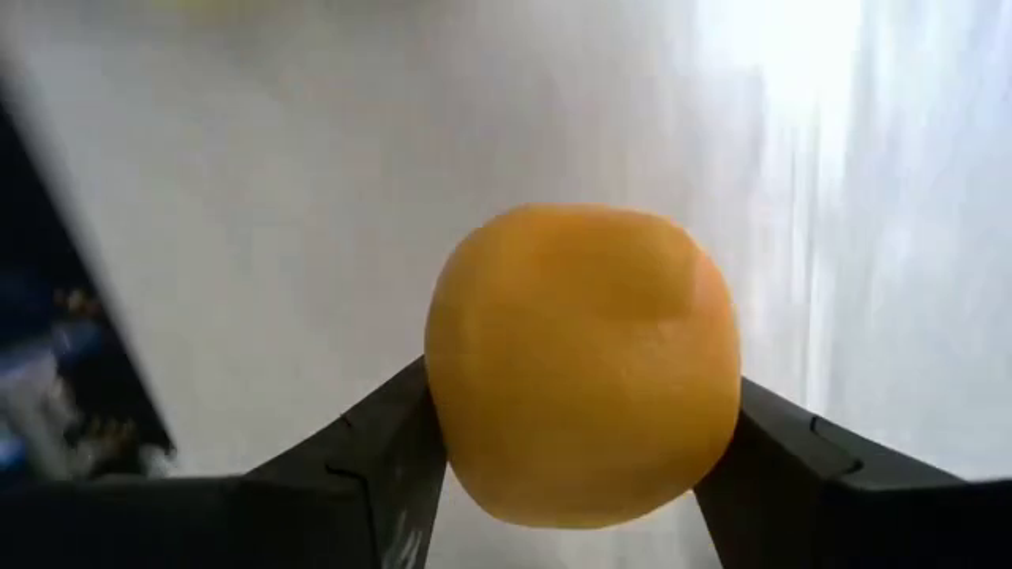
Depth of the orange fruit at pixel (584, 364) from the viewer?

7.0 cm

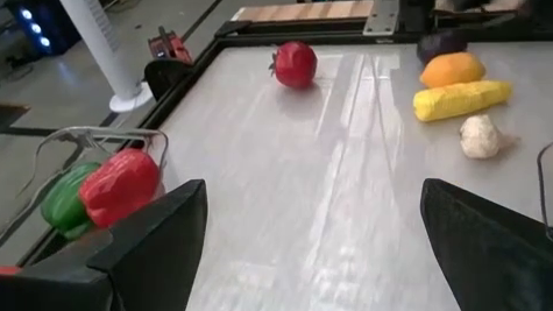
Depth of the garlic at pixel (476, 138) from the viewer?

39.6 cm

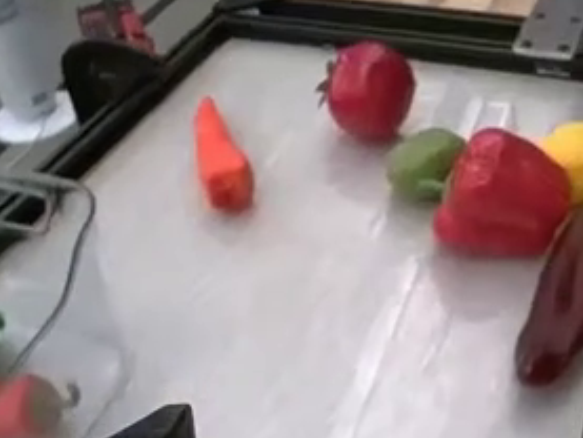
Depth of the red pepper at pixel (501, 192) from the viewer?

38.9 cm

